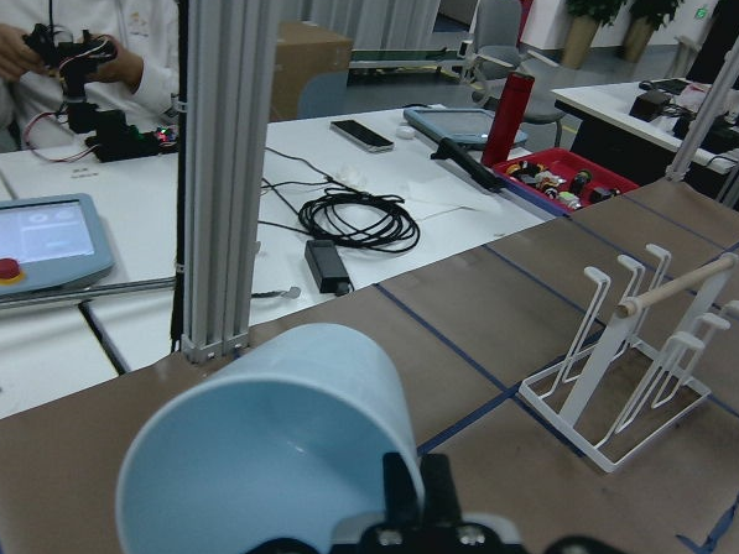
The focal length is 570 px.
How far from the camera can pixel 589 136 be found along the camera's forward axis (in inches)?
84.90

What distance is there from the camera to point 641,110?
2.059 m

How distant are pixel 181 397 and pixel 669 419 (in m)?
0.681

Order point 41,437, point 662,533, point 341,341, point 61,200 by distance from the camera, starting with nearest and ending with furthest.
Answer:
point 341,341 → point 41,437 → point 662,533 → point 61,200

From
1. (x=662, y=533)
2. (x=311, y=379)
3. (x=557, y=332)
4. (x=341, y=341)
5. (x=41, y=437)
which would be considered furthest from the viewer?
(x=557, y=332)

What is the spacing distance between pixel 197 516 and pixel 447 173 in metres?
1.238

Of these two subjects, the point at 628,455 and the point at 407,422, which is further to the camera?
the point at 628,455

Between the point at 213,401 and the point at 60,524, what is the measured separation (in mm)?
366

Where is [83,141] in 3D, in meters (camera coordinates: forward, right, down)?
(1.130, -0.557, -0.264)

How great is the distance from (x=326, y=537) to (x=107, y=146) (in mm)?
1082

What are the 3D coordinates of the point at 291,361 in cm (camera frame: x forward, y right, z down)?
(15.7, -2.1, 2.3)

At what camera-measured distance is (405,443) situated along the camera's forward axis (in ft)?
0.479

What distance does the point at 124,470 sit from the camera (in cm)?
14.3

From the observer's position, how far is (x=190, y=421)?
6.39 inches

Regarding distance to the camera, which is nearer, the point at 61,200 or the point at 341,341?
the point at 341,341

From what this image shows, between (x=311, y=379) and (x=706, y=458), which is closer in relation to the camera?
(x=311, y=379)

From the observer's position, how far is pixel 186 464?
162mm

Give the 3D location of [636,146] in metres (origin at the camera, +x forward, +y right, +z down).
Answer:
(2.029, 0.950, -0.464)

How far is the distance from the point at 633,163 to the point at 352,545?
7.257ft

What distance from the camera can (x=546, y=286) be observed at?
34.24 inches

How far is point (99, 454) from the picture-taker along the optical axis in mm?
501

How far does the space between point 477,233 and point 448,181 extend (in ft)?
0.716

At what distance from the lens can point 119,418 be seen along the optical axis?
0.535m
